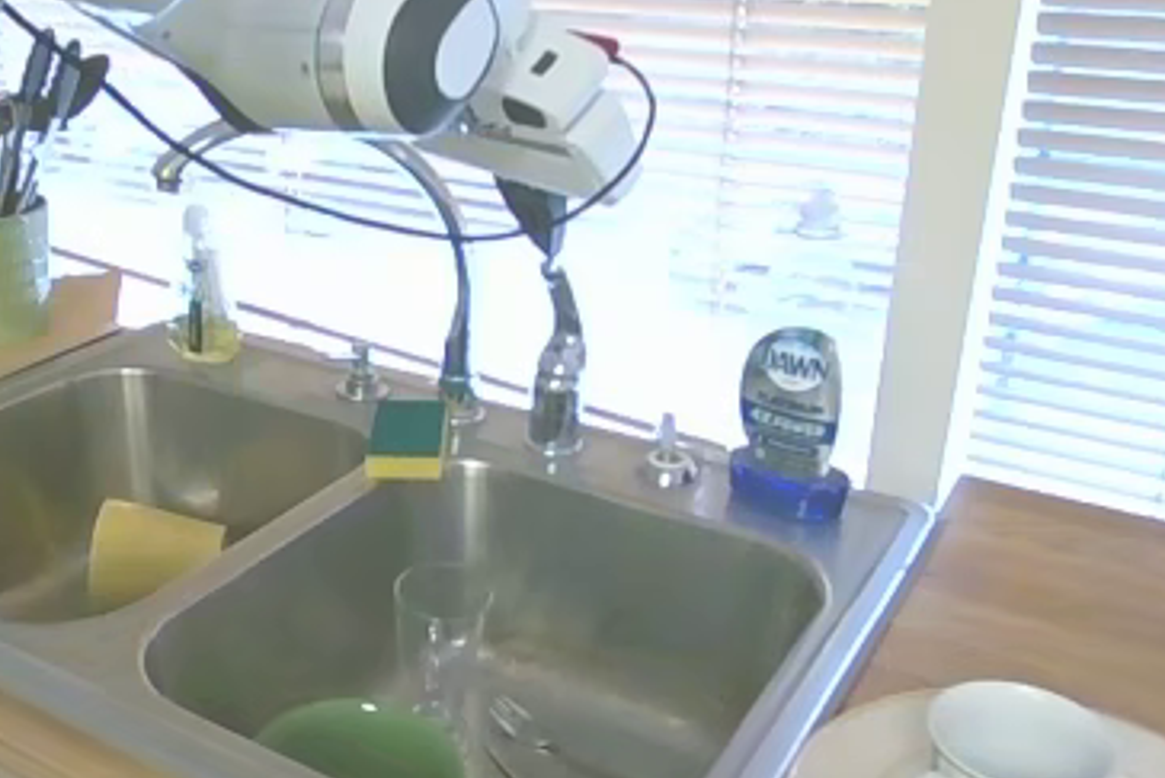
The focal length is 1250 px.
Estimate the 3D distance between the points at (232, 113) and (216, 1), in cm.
7.4
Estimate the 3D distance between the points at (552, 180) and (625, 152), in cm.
6.1
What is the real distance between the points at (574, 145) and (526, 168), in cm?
7.7
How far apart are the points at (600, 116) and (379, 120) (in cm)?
17.0
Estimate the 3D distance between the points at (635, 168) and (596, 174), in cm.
3.8
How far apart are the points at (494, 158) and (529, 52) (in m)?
0.104
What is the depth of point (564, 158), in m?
0.844
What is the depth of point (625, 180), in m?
0.843
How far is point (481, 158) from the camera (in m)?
0.912
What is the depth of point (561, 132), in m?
0.799
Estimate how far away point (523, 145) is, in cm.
86.6
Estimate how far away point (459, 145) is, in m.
0.919
